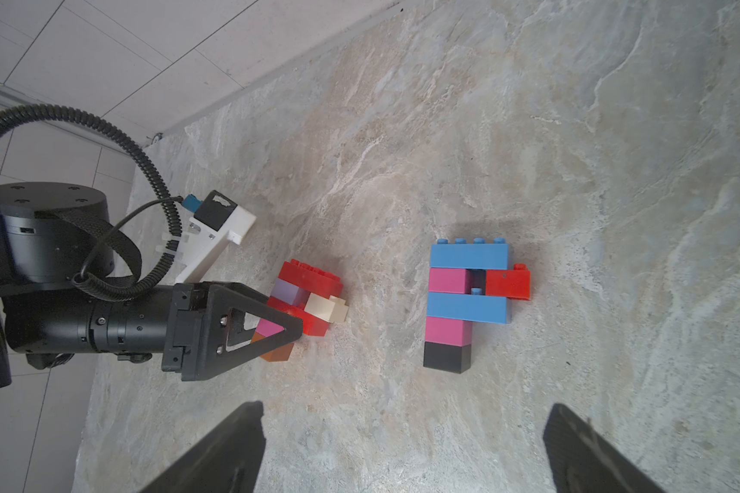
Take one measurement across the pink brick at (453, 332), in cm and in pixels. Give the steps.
Physical size ≈ 3.7 cm
Opposite edges: (425, 329), (471, 334)
Size in the image = √((471 - 425)² + (334 - 329)²) = 46 px
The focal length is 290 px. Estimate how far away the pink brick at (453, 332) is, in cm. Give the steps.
Distance from the camera = focal length · physical size / size in the image = 290 · 3.7 / 46 = 23.3 cm
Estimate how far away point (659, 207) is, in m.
0.210
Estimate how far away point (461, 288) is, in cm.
23.6
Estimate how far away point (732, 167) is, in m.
0.196
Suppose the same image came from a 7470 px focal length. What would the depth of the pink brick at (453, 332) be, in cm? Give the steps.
Distance from the camera = focal length · physical size / size in the image = 7470 · 3.7 / 46 = 600.8 cm
